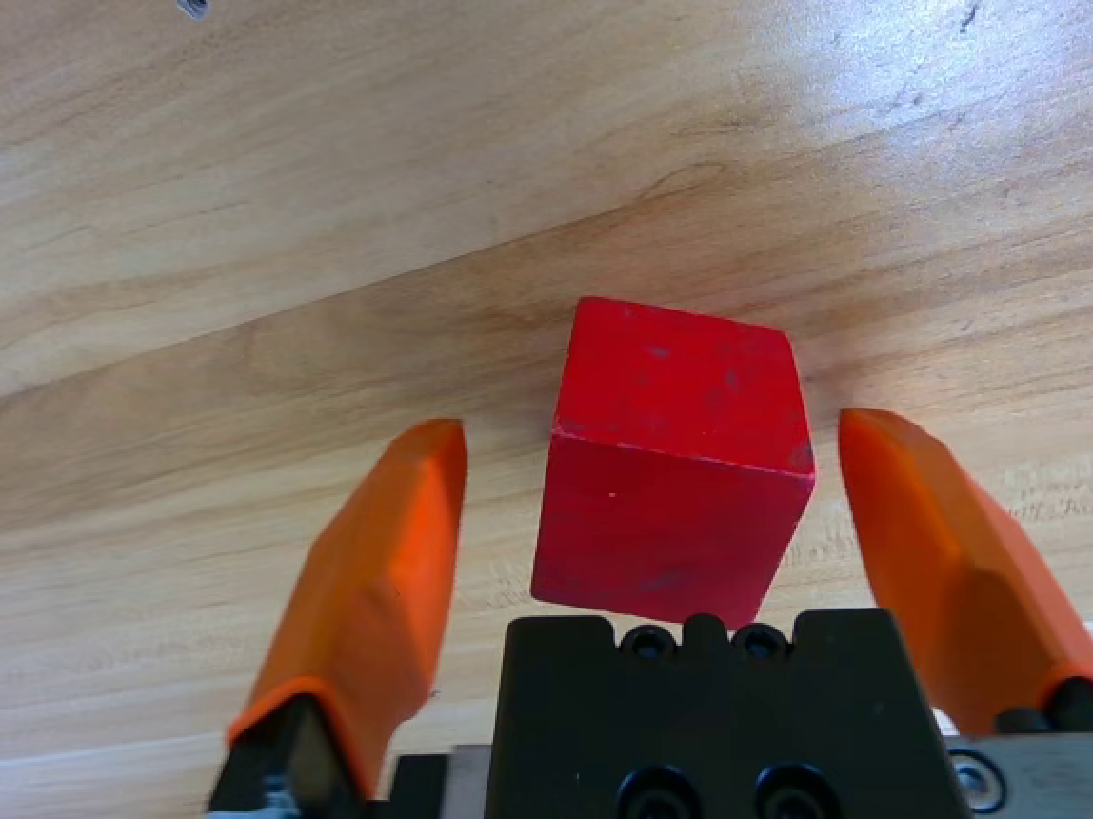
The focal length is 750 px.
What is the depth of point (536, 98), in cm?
11.8
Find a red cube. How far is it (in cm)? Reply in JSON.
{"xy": [671, 461], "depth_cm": 11.1}
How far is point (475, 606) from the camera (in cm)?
20.3
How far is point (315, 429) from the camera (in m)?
0.167
